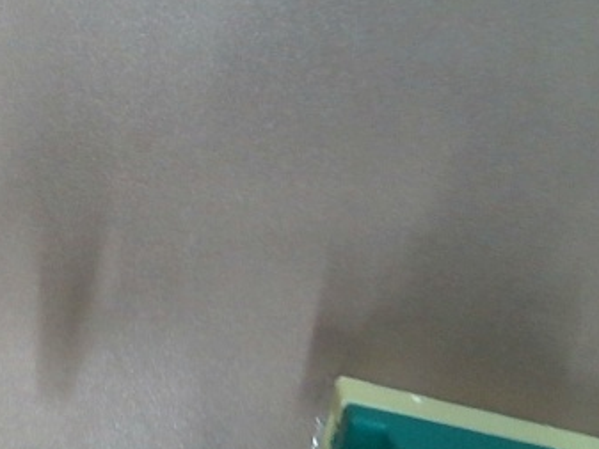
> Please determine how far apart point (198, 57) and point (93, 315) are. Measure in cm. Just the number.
7.0
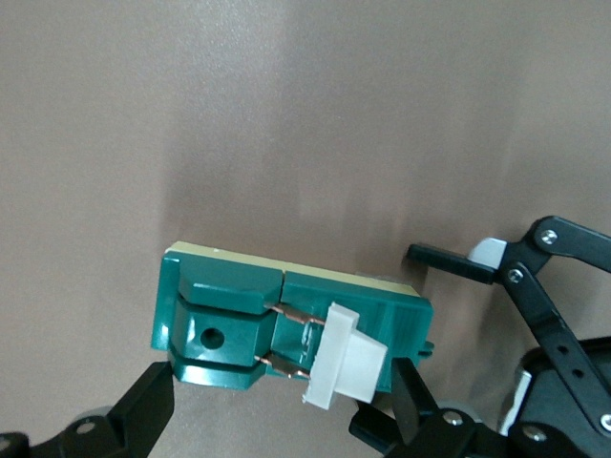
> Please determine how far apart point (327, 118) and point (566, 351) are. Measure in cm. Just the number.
13.6
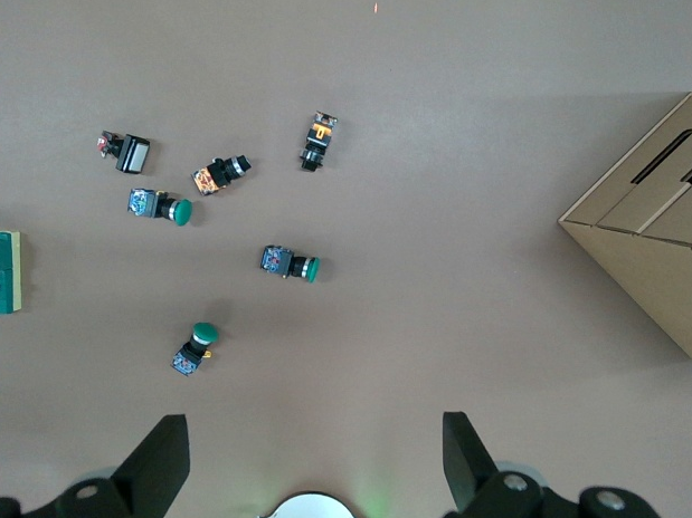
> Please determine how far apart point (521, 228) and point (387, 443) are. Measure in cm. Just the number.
39.3
